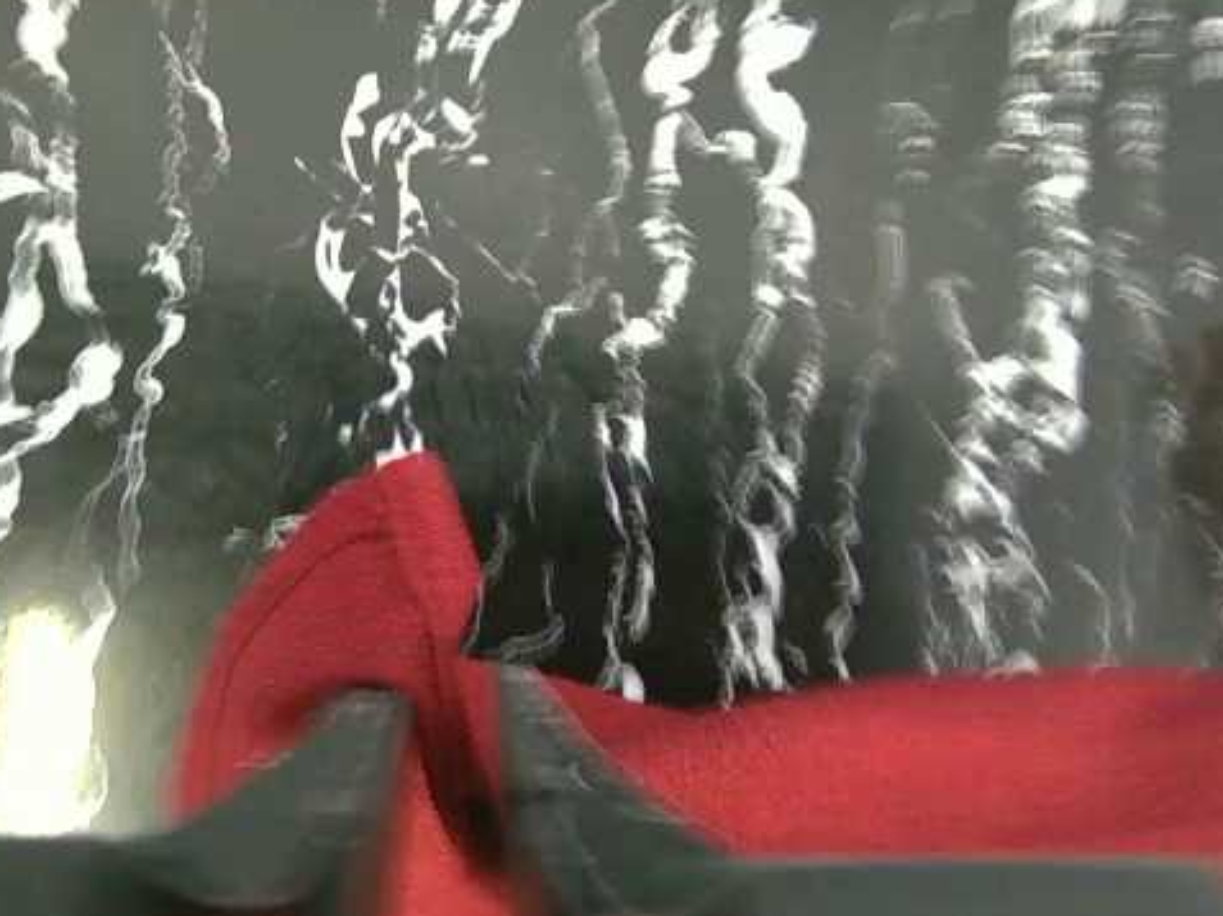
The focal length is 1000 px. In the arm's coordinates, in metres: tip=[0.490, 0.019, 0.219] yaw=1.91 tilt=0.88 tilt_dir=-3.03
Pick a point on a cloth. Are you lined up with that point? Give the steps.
Cloth: pixel (1121, 760)
Going straight down, the gripper lands at: (301, 598)
Gap right in the picture ~ 0.271 m
Gap up in the picture ~ -0.052 m
Picture right, in the arm's axes = (cos(yaw), sin(yaw)) = (cos(1.91), sin(1.91)) = (-0.333, 0.943)
Picture up, in the arm's axes = (-sin(yaw), cos(yaw)) = (-0.943, -0.333)
Move = gap right * picture right + gap up * picture up = 0.271 * (-0.333, 0.943) + (-0.052) * (-0.943, -0.333) = (-0.041, 0.273) m
New position = tip + move = (0.490, 0.019) + (-0.041, 0.273) = (0.449, 0.292) m
Distance to move = sqrt((-0.041)**2 + 0.273**2) = 0.276 m
Lined up (within 0.02 m)? 0.276 >= 0.02, so no
